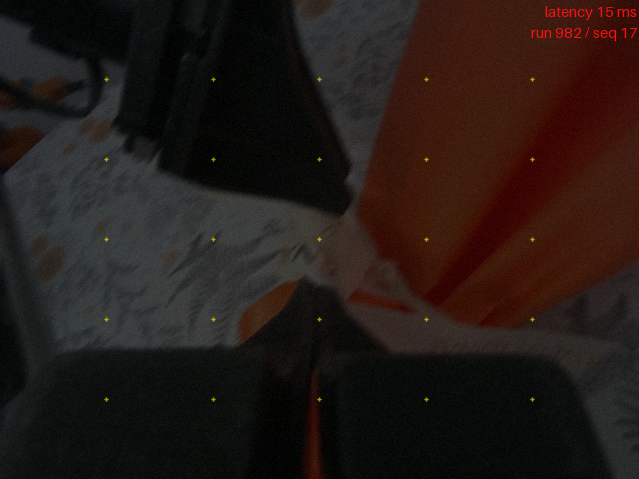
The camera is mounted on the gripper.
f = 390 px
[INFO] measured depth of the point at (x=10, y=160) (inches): 23.6
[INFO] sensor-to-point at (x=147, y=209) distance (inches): 15.5
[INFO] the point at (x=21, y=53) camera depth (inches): 21.2
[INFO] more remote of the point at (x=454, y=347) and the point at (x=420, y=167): point at (x=420, y=167)
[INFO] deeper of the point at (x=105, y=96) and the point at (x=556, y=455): point at (x=105, y=96)
